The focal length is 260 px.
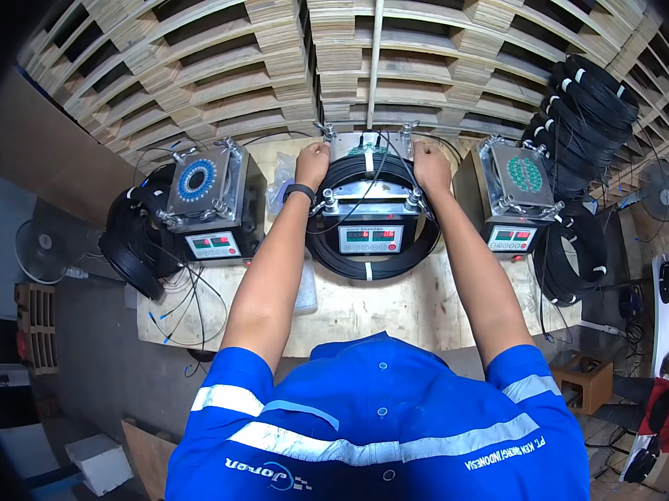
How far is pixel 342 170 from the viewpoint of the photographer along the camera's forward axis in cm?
48.6

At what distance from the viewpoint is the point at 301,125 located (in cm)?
97.0

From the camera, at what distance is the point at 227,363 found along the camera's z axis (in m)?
0.236

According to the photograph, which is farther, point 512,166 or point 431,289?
point 431,289

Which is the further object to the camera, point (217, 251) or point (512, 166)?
point (217, 251)

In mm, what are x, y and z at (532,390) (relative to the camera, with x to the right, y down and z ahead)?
(209, 147, 182)

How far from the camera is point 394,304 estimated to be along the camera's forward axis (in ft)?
2.377

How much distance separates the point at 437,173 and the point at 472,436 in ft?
1.395

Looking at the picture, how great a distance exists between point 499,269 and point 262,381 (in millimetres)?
351

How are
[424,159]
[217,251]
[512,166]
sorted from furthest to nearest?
1. [217,251]
2. [512,166]
3. [424,159]

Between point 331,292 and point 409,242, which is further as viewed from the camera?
point 331,292

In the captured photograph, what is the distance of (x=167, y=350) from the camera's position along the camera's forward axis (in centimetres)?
144.0

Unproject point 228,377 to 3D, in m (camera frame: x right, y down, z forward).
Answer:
(-0.112, 0.129, 0.227)

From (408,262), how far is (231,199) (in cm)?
46.4

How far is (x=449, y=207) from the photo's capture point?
0.398 m

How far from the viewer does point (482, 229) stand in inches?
22.50

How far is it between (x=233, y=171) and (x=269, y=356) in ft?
1.634

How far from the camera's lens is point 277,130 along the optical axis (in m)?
1.010

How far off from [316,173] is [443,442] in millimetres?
452

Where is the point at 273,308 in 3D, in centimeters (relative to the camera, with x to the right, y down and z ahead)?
(-7.8, 7.3, 31.7)

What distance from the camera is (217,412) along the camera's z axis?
198 mm

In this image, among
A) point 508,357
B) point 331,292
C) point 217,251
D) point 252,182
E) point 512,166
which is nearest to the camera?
point 508,357

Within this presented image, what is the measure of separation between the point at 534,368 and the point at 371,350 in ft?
0.741
